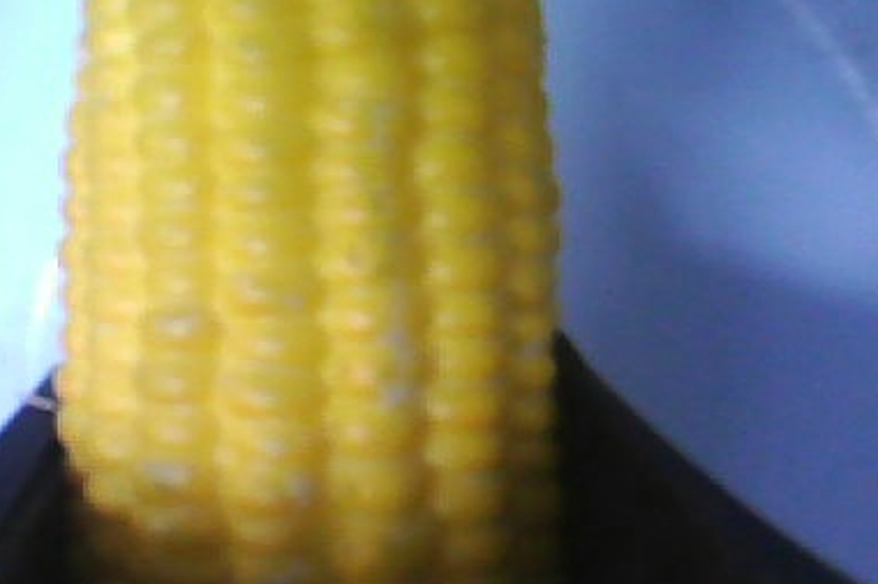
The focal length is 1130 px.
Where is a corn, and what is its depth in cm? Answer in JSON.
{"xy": [315, 135], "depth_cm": 9.1}
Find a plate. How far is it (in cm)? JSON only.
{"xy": [789, 183], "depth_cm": 14.3}
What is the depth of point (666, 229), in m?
0.146
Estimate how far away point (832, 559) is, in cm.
13.8
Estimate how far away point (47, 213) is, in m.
0.167
